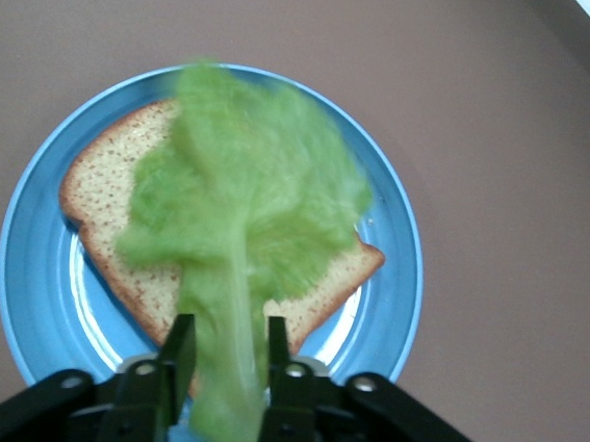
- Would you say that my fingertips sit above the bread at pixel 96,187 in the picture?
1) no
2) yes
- 1)
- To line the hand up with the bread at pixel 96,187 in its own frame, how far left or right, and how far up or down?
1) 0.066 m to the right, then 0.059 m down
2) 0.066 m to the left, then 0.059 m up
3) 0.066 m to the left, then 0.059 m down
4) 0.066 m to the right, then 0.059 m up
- 2)
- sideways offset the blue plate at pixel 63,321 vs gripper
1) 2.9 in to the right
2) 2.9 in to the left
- 2)
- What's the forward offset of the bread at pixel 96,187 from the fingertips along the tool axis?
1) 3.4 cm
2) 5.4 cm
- 1)
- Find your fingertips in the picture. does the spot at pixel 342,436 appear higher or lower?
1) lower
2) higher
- 1)
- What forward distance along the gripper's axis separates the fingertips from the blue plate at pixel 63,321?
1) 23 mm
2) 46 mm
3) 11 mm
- 3)
